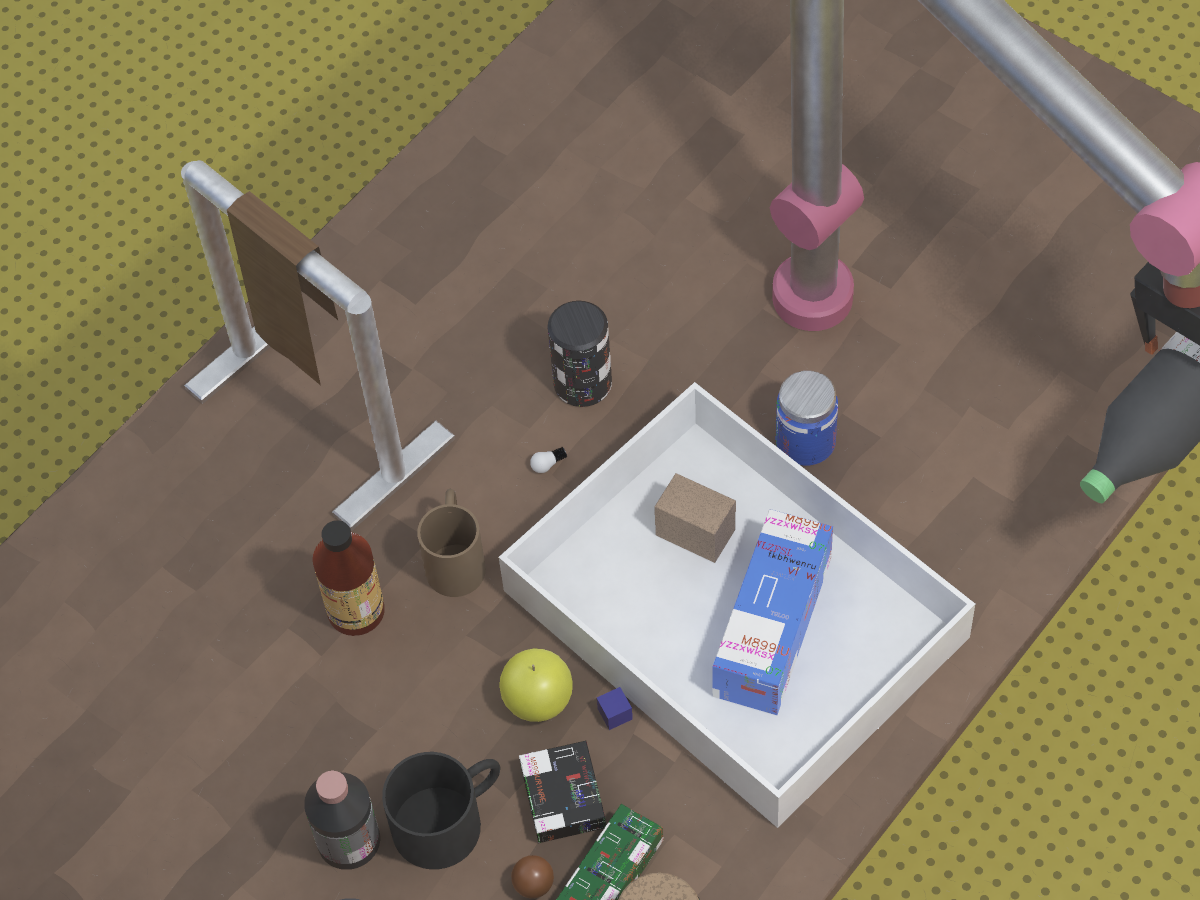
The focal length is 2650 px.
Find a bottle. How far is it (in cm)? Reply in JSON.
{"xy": [348, 580], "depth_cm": 273.2}
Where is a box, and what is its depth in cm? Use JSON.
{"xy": [695, 517], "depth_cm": 281.3}
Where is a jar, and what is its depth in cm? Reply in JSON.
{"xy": [807, 417], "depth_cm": 283.3}
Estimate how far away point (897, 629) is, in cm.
280.5
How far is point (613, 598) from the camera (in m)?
2.839
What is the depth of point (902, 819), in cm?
336.7
